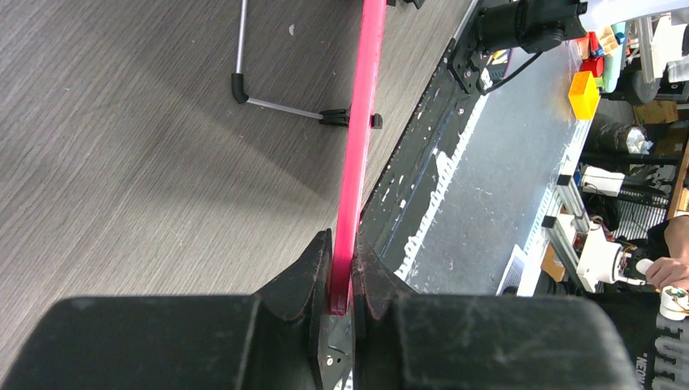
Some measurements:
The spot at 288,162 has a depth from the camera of 35 cm.
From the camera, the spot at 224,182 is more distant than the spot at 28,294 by 8 cm.
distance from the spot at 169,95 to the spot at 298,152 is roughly 13 cm
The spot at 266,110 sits 33 cm from the camera.
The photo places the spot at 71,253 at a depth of 25 cm.
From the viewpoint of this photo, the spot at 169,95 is 28 cm away.
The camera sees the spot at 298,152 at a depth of 36 cm.
